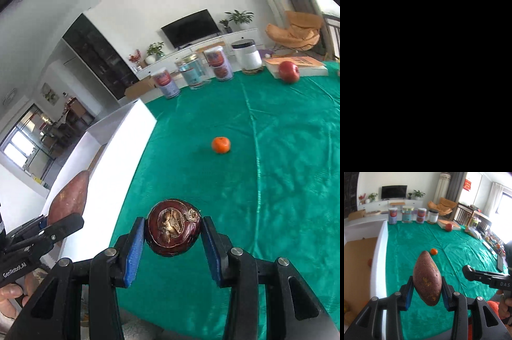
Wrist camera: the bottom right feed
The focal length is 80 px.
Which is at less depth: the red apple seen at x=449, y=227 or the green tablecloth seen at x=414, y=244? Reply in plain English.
The nearer to the camera, of the red apple seen at x=449, y=227 and the green tablecloth seen at x=414, y=244, is the green tablecloth.
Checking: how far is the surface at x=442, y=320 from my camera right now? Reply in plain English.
Looking through the camera, the surface at x=442, y=320 is about 188 millimetres away.
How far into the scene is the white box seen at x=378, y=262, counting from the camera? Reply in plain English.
Relative to the camera, the white box seen at x=378, y=262 sits at a depth of 180 millimetres.
